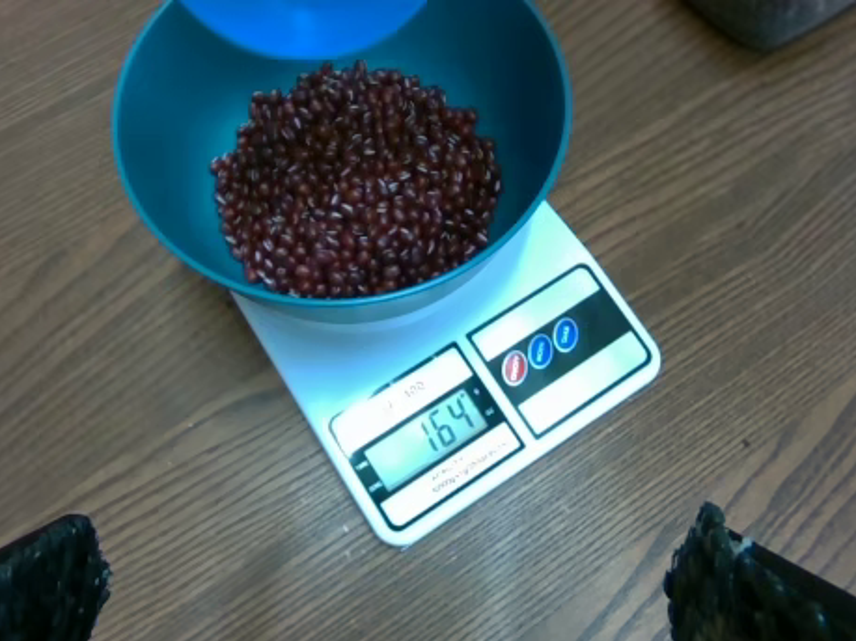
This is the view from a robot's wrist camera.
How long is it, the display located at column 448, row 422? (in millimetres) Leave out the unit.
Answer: 52
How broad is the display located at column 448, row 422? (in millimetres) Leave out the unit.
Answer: 21
